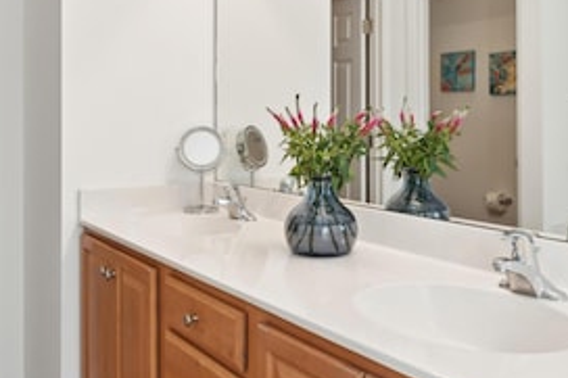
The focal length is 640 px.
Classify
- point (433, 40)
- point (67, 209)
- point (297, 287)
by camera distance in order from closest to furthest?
1. point (297, 287)
2. point (433, 40)
3. point (67, 209)

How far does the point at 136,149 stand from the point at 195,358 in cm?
104

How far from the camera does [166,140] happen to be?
8.12 feet

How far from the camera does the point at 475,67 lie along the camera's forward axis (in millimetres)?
1594

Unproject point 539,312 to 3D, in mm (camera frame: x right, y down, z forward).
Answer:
(497, 233, 1283)

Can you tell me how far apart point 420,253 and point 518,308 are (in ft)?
1.40

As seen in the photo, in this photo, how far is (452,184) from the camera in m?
1.68

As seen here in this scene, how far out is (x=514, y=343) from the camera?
4.31 feet

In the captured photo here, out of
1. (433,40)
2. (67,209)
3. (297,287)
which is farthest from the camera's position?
(67,209)

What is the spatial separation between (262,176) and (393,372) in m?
1.42

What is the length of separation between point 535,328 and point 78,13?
1.76m

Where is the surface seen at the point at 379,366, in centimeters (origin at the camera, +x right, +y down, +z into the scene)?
(15, 28, 107)

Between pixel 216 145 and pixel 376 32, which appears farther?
pixel 216 145

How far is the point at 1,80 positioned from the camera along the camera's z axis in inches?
103

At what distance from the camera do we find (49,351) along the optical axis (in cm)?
246

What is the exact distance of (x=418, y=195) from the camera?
176cm

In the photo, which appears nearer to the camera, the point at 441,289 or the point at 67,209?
the point at 441,289

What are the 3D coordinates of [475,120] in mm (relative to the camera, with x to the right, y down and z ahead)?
(485, -179, 1618)

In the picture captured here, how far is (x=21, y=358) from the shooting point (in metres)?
2.79

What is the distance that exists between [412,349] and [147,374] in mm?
1021

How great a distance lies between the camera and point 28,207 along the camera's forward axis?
2646mm

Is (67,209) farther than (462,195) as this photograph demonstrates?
Yes

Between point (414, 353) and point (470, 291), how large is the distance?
43 cm
